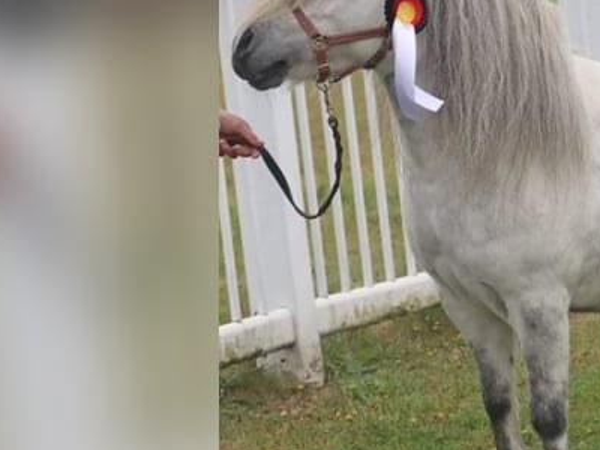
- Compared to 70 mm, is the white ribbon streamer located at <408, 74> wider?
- No.
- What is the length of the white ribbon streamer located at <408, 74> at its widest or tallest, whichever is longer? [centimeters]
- I'd guess 20.1 cm.
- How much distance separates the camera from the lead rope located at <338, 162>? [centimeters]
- Roughly 493.0 cm from the viewpoint.
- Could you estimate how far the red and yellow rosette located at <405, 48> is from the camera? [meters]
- It's roughly 4.836 m from the lens.
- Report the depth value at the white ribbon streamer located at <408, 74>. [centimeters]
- 484.8 cm from the camera.
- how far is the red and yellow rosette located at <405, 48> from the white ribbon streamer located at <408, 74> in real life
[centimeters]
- Close to 5.3 cm.
